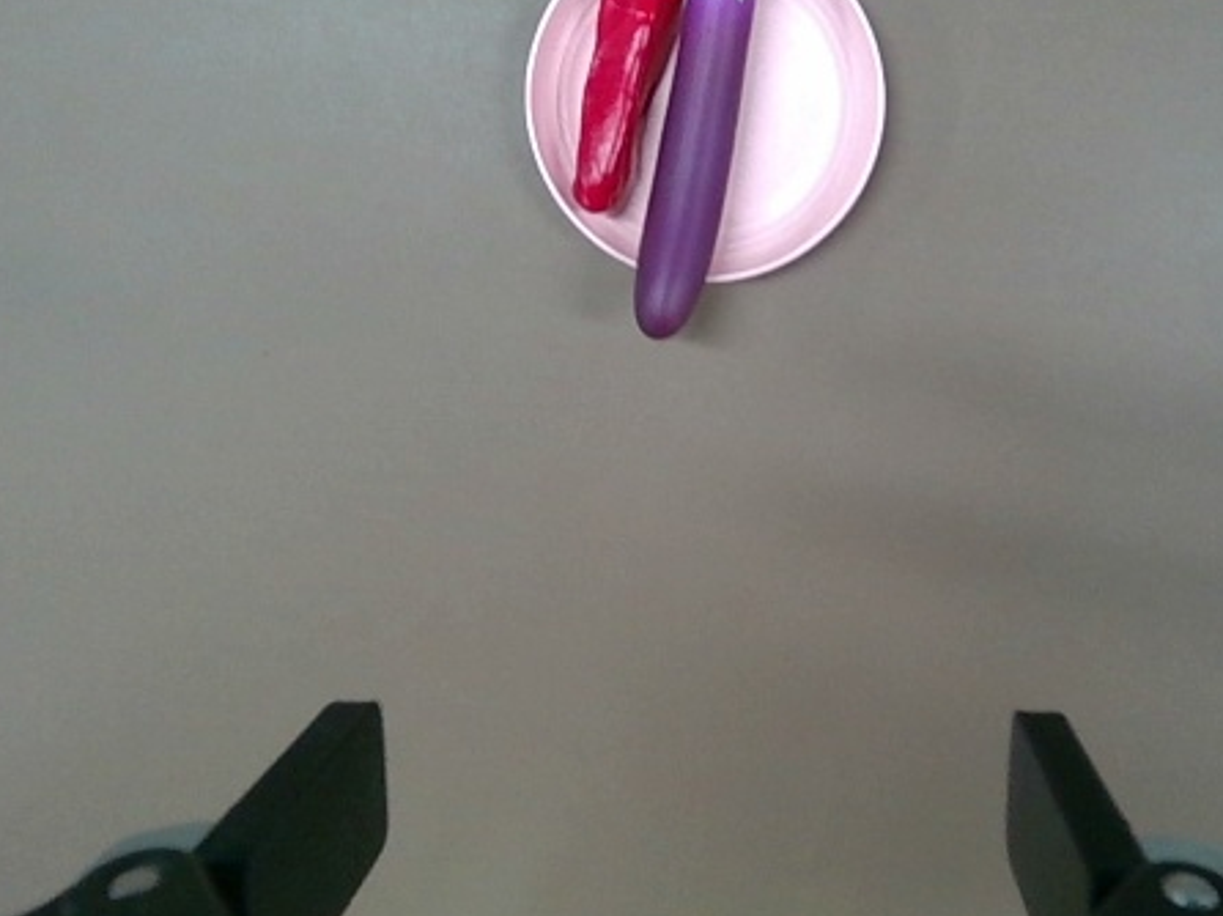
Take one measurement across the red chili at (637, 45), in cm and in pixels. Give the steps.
True span ≈ 4.0 cm
Edges: (596, 38), (669, 51)
Span in pixels = √((669 - 596)² + (51 - 38)²) = 74 px
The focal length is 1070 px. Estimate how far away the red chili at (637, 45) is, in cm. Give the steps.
Depth = focal length × true span / span in pixels = 1070 × 4.0 / 74 = 57.8 cm
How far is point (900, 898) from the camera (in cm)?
69.6
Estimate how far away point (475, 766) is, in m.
0.681
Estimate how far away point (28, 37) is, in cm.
60.7
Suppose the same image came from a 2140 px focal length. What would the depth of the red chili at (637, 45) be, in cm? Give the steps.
Depth = focal length × true span / span in pixels = 2140 × 4.0 / 74 = 115.7 cm
